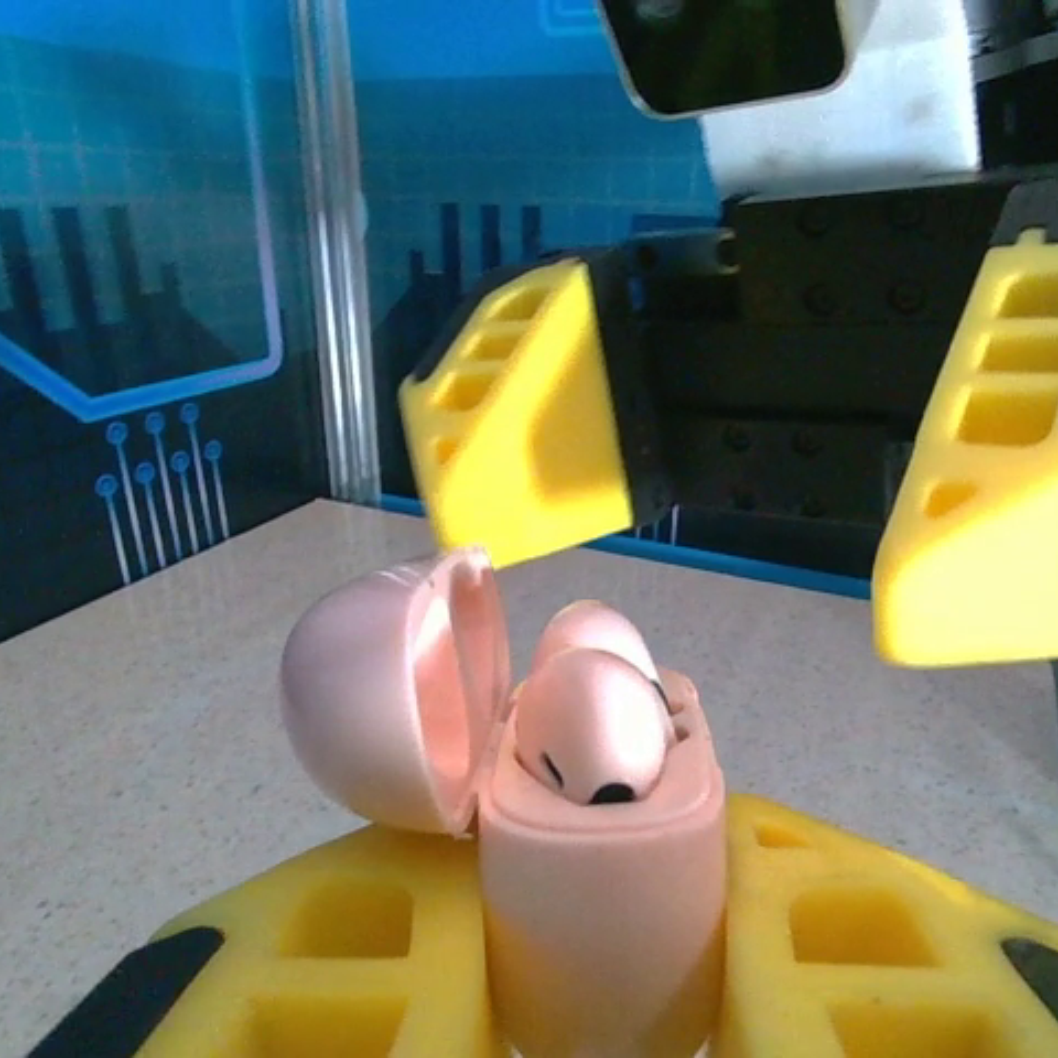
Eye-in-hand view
Which way the lid moves to reach the whitish-pink earbud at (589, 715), left or right in the image: right.
Moving the pale-pink plastic charging case at (605, 893) over to the lid requires a horizontal shift in the frame to the left.
Toward the lid, the pale-pink plastic charging case at (605, 893) must move in the image in this vertical direction: up.
